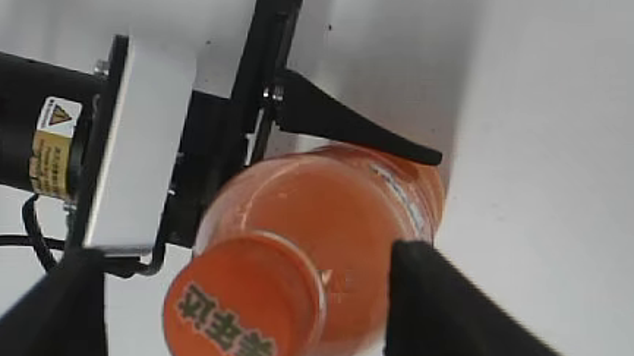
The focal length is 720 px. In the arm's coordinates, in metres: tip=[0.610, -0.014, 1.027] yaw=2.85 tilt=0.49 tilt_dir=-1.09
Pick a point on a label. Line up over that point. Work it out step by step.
Label: at (49, 167)
Where the gripper would land: (369, 201)
Error right in the image ≈ -0.167 m
Error up in the image ≈ -0.001 m
Image right, in the arm's axes = (cos(yaw), sin(yaw)) = (cos(2.85), sin(2.85)) = (-0.958, 0.287)
Image up, in the arm's axes = (-sin(yaw), cos(yaw)) = (-0.287, -0.958)
Move = error right * image right + error up * image up = -0.167 * (-0.958, 0.287) + (-0.001) * (-0.287, -0.958) = (0.160, -0.047) m
New position = tip + move = (0.610, -0.014) + (0.160, -0.047) = (0.770, -0.061) m
Length of the move = sqrt(0.160^2 + (-0.047)^2) = 0.167 m
Lined up to begin with (within 0.02 m)? 0.167 >= 0.02, so no
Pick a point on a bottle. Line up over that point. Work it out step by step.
Bottle: at (283, 289)
Where the gripper would land: (369, 201)
Error right in the image ≈ -0.010 m
Error up in the image ≈ -0.013 m
Image right, in the arm's axes = (cos(yaw), sin(yaw)) = (cos(2.85), sin(2.85)) = (-0.958, 0.287)
Image up, in the arm's axes = (-sin(yaw), cos(yaw)) = (-0.287, -0.958)
Move = error right * image right + error up * image up = -0.010 * (-0.958, 0.287) + (-0.013) * (-0.287, -0.958) = (0.013, 0.010) m
New position = tip + move = (0.610, -0.014) + (0.013, 0.010) = (0.623, -0.004) m
Length of the move = sqrt(0.013^2 + 0.010^2) = 0.016 m
Lined up to begin with (within 0.02 m)? 0.016 < 0.02, so yes
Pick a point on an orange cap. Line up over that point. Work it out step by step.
Orange cap: at (243, 303)
Where the gripper would land: (369, 201)
Error right in the image ≈ -0.018 m
Error up in the image ≈ -0.016 m
Image right, in the arm's axes = (cos(yaw), sin(yaw)) = (cos(2.85), sin(2.85)) = (-0.958, 0.287)
Image up, in the arm's axes = (-sin(yaw), cos(yaw)) = (-0.287, -0.958)
Move = error right * image right + error up * image up = -0.018 * (-0.958, 0.287) + (-0.016) * (-0.287, -0.958) = (0.022, 0.010) m
New position = tip + move = (0.610, -0.014) + (0.022, 0.010) = (0.632, -0.004) m
Length of the move = sqrt(0.022^2 + 0.010^2) = 0.024 m
Lined up to begin with (within 0.02 m)? 0.024 >= 0.02, so no
